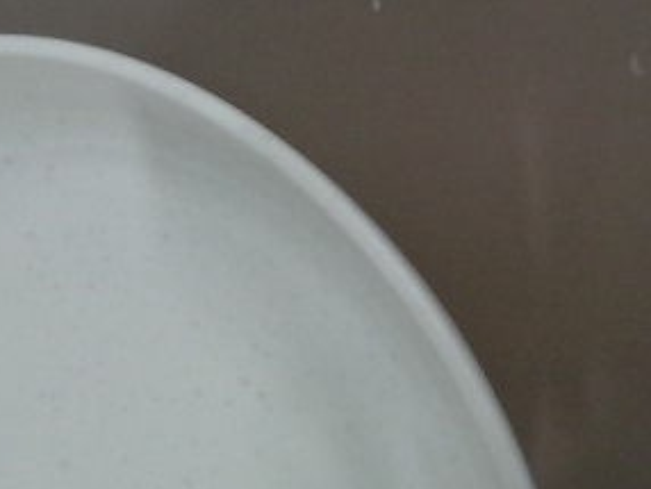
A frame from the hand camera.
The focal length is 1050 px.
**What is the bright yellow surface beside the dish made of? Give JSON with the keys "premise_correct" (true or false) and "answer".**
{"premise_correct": false, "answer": "The surface beside the dish is dark brown, not bright yellow, and its material isn't clear from the photo."}

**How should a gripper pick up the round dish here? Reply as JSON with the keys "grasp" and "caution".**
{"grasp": "pinch the raised rim with one jaw inside and one outside", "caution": "grip firmly but gently and keep it level, as it may slip or tip"}

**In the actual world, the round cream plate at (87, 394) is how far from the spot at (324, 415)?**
I'd say 5.1 cm.

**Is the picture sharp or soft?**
Soft and slightly blurry.

